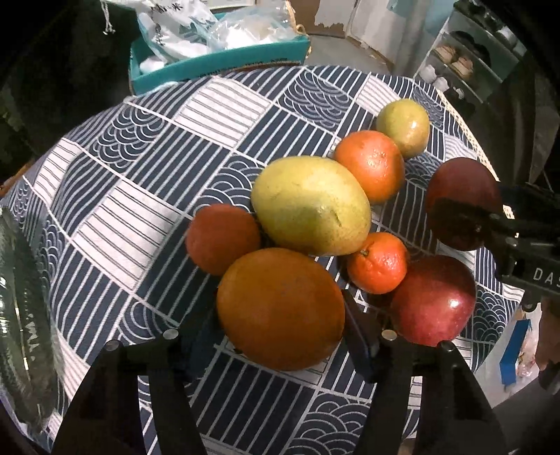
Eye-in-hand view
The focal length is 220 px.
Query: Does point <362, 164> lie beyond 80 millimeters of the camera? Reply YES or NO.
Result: YES.
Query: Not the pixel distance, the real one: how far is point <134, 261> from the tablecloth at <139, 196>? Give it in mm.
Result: 55 millimeters.
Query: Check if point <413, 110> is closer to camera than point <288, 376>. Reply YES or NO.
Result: NO.
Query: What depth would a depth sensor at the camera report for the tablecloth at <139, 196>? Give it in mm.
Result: 147 millimeters.
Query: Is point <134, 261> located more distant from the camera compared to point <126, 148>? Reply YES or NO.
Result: NO.
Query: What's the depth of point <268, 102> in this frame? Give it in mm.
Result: 192 millimeters.
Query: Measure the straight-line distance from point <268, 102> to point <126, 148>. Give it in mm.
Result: 151 millimeters.
